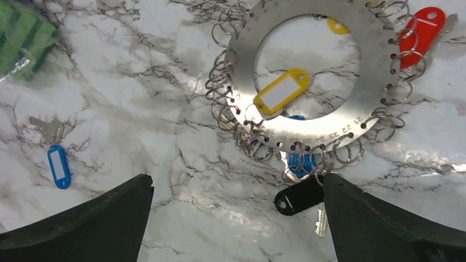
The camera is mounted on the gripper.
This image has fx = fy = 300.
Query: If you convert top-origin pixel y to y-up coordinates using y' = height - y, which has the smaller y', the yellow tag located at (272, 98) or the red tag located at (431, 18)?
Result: the yellow tag
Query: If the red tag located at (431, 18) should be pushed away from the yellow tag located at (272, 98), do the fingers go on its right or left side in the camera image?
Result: left
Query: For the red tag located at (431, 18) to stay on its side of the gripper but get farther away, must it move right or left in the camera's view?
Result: right
